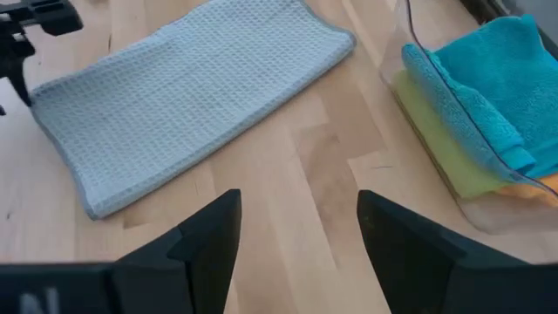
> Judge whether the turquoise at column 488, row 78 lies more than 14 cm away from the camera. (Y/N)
Y
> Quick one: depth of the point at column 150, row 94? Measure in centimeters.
34.1
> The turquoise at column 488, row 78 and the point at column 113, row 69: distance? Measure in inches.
16.7
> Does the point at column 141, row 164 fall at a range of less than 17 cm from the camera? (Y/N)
N
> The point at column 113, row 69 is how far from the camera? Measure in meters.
0.358
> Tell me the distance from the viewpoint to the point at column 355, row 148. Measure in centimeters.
30.6
